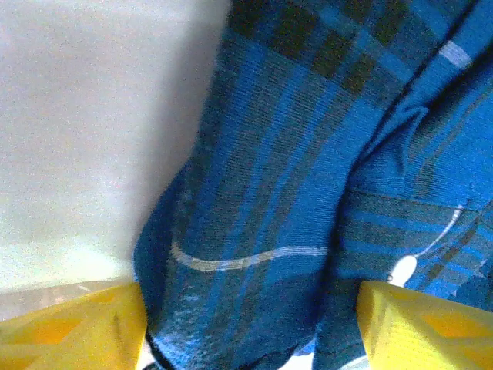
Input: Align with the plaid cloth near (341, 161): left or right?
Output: Right.
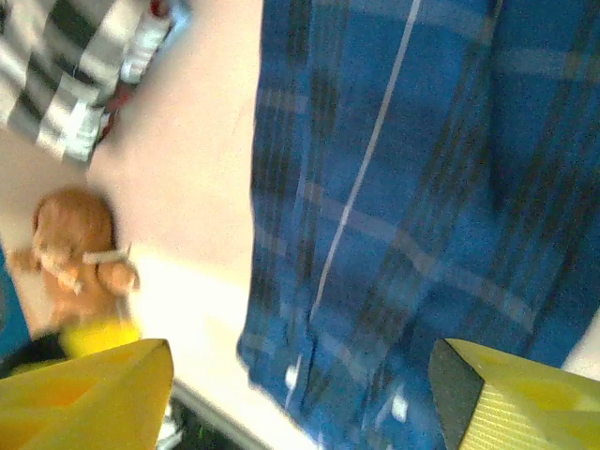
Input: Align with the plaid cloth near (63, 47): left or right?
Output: Left.
